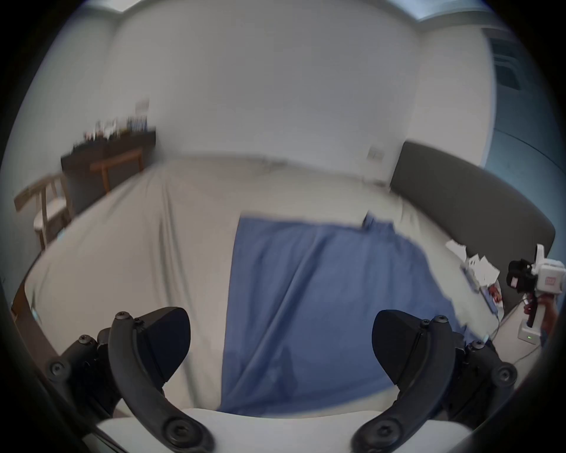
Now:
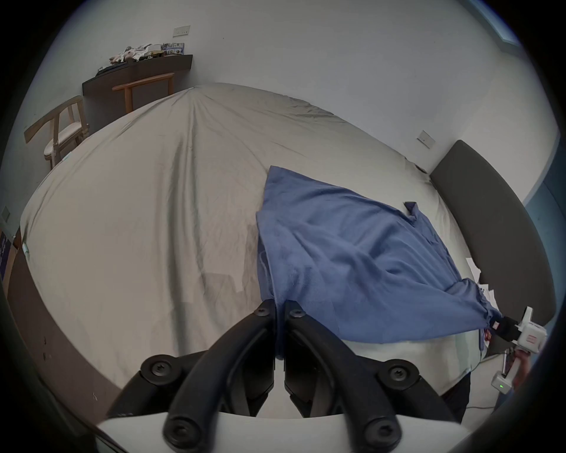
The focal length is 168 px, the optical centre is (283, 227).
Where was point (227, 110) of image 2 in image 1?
[193, 184]
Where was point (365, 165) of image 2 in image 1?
[321, 200]
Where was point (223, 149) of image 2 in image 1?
[197, 222]
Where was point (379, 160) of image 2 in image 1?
[335, 191]
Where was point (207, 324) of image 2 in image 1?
[208, 354]
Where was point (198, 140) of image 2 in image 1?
[175, 217]
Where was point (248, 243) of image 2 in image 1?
[228, 291]
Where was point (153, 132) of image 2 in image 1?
[136, 213]
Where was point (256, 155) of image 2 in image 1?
[224, 221]
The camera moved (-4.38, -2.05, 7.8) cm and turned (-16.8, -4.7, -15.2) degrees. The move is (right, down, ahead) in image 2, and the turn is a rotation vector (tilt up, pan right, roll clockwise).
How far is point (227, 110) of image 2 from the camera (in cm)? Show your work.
Match in image 1: (193, 184)
Lens distortion: too large to triangulate
Depth ≈ 54.1 cm
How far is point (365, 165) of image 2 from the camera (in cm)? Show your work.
Match in image 1: (321, 200)
Lens distortion: too large to triangulate
Depth ≈ 58.9 cm
